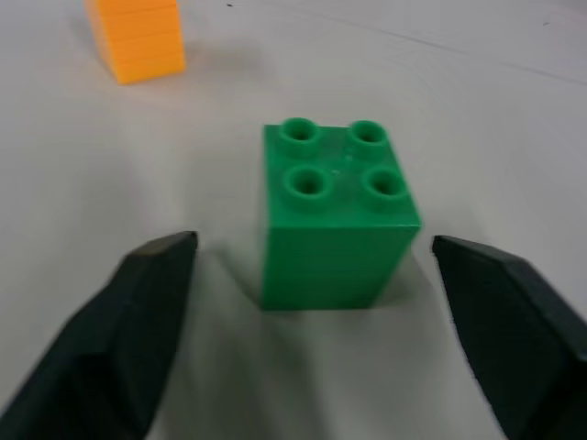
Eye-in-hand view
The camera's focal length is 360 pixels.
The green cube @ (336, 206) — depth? 7.9cm
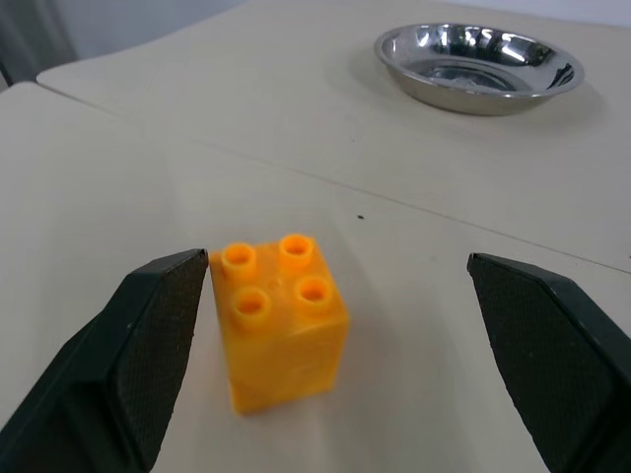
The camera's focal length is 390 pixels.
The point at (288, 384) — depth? 11.4cm
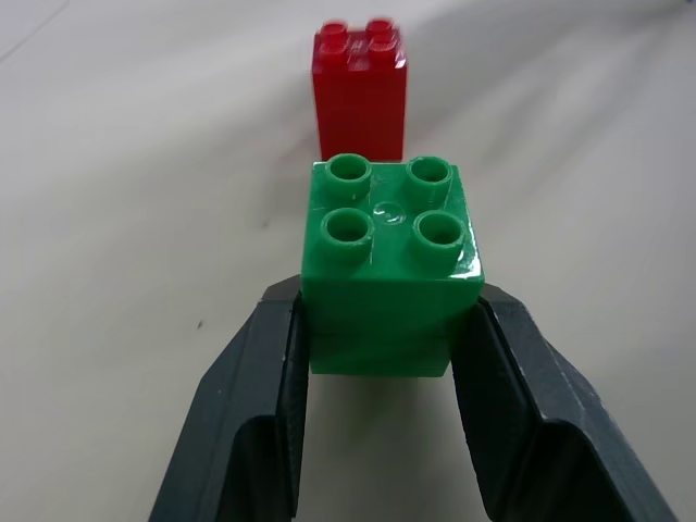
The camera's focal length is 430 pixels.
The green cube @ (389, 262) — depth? 7.8cm
